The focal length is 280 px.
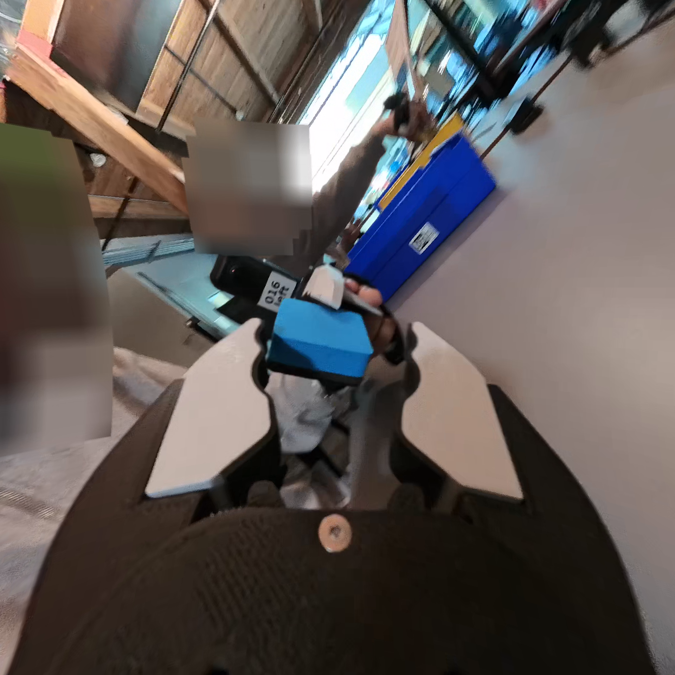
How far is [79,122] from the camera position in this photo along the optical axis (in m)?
1.673

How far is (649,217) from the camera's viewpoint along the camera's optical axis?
0.605 feet

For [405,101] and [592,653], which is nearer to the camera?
[592,653]

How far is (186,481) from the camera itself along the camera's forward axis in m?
0.062

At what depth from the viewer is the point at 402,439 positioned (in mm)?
72

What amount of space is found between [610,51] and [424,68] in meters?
5.469

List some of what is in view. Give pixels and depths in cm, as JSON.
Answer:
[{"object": "blue bin", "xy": [420, 233], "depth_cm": 48.6}, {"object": "block", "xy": [317, 340], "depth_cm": 13.4}]

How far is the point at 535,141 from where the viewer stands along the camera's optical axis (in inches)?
17.52

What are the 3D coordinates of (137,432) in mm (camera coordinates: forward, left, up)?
(72, 51, -24)

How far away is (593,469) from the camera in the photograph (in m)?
0.124

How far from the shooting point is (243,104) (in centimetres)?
463.9

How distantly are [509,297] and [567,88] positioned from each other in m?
0.516

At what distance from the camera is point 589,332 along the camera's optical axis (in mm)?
167

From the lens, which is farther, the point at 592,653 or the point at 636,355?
the point at 636,355

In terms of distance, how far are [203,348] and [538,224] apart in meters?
4.489

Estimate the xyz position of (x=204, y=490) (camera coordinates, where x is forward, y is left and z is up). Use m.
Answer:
(0.061, 0.029, -0.033)

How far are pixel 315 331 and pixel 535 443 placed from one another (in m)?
0.098

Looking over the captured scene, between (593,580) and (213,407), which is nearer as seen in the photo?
(593,580)
